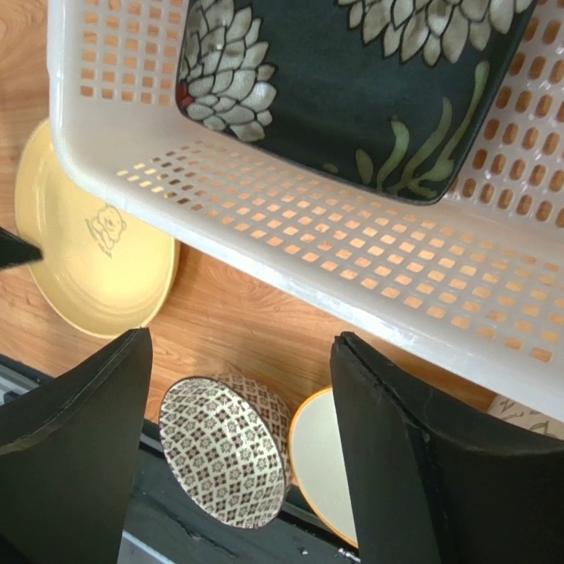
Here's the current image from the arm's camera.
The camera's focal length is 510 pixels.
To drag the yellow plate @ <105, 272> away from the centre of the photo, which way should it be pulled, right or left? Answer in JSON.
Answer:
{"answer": "left"}
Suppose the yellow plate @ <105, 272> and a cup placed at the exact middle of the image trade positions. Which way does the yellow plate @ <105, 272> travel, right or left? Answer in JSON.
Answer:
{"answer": "right"}
